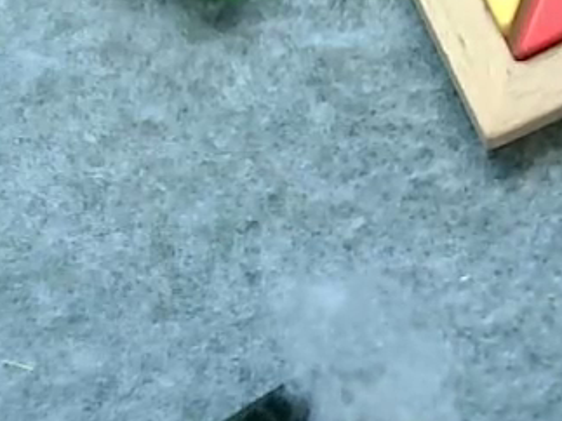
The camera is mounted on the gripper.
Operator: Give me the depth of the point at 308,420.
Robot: 4.7 inches
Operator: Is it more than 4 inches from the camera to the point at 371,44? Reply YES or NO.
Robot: YES
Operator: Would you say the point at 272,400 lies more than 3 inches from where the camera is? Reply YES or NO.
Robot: YES
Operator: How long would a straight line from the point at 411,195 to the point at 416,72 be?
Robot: 0.8 inches
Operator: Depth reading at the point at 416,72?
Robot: 5.3 inches
